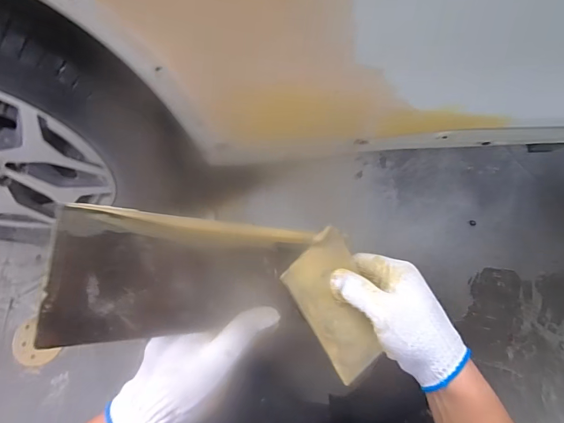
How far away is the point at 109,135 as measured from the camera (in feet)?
2.15

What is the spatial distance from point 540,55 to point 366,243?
573 millimetres

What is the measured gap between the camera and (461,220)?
40.86 inches

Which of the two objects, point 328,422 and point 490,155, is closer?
point 328,422

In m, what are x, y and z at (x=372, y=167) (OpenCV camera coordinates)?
(0.257, -0.125, 1.117)

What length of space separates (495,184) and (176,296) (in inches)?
40.40

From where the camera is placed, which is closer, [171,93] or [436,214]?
[171,93]

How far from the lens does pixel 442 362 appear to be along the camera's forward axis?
34.2 cm

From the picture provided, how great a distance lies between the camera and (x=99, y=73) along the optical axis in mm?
581

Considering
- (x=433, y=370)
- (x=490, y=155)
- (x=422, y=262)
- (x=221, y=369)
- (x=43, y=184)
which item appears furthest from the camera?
(x=490, y=155)

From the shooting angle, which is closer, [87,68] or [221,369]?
[221,369]

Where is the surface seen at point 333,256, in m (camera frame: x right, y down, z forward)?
(0.050, 0.043, 0.380)

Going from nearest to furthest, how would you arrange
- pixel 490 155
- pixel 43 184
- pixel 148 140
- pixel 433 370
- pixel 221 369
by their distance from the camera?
pixel 221 369
pixel 433 370
pixel 148 140
pixel 43 184
pixel 490 155

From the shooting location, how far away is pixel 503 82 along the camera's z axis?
72.7 cm

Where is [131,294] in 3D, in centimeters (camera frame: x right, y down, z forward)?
(-10.1, 5.6, 26.7)

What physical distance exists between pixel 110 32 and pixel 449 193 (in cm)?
91.6

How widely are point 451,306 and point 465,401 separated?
62.1 cm

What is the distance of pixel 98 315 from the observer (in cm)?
25.4

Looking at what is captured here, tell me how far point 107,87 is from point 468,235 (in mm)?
884

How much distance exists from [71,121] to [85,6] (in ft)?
0.82

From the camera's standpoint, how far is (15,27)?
0.51 meters

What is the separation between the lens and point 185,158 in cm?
73.5

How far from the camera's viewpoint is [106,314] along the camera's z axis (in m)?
0.26
